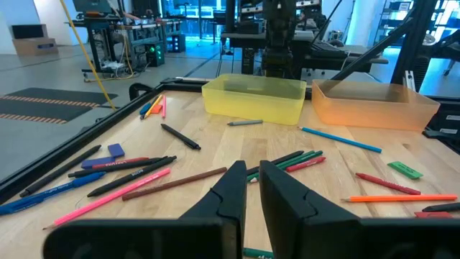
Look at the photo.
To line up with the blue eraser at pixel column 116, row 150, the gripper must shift left.
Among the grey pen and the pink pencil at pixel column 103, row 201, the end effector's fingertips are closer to the pink pencil.
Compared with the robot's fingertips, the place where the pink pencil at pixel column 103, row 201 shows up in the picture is lower.
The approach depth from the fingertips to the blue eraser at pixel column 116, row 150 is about 29.2 centimetres.
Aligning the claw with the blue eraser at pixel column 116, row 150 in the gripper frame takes 22.4 centimetres to the left and 12.1 centimetres down.
